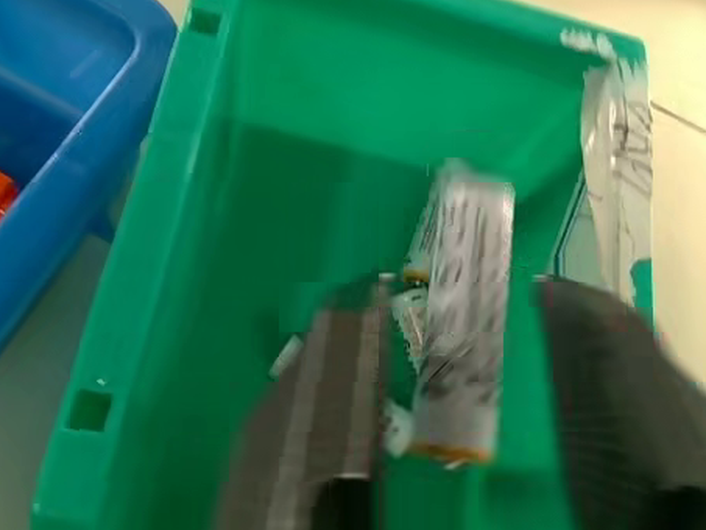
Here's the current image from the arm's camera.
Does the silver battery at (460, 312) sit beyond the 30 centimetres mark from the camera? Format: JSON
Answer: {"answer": false}
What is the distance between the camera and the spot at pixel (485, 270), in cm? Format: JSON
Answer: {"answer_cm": 15.8}
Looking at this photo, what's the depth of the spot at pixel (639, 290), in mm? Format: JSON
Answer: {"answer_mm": 137}
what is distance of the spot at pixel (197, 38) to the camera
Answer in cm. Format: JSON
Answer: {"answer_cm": 13.2}
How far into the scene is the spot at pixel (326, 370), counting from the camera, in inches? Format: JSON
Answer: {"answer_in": 2.7}
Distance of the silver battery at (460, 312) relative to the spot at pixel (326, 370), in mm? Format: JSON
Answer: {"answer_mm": 92}
